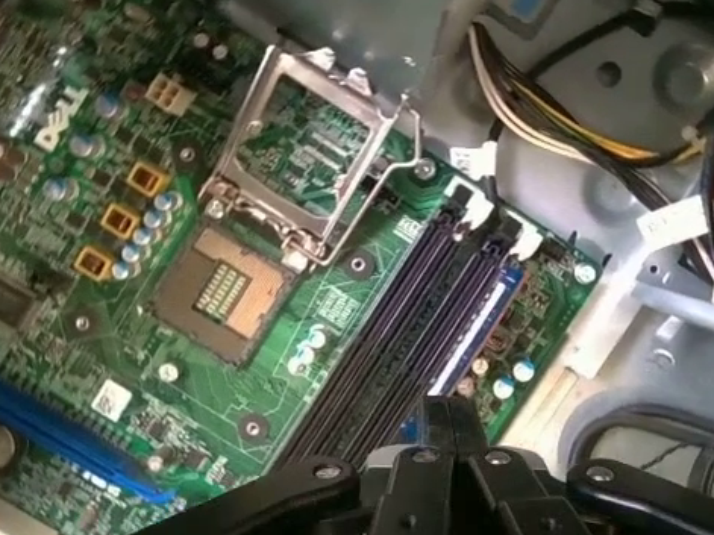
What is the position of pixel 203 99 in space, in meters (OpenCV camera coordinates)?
(-0.056, -0.062, 0.222)

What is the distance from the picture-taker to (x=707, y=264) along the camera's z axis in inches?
8.40

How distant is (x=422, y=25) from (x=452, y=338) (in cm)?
12.8

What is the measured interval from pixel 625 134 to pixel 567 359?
0.300ft

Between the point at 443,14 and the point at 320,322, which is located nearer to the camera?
the point at 443,14

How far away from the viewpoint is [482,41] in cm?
20.1

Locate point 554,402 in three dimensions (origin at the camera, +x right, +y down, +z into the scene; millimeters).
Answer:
(81, 55, 241)

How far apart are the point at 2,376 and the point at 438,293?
168mm

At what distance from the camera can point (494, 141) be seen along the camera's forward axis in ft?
0.712

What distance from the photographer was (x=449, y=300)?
219 mm

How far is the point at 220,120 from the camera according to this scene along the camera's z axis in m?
0.223

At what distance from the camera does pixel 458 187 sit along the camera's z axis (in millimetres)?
203

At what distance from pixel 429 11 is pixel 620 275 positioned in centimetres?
15.8

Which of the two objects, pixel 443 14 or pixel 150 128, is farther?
pixel 150 128

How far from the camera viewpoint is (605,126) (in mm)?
224

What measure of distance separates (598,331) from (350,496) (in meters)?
0.155

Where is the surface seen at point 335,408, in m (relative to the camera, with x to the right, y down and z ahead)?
(-0.007, 0.052, 0.225)

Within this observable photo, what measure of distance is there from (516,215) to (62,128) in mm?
170

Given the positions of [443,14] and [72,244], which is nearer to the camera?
[443,14]

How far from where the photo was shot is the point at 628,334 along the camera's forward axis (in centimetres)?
23.6

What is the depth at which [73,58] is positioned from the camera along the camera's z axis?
224mm
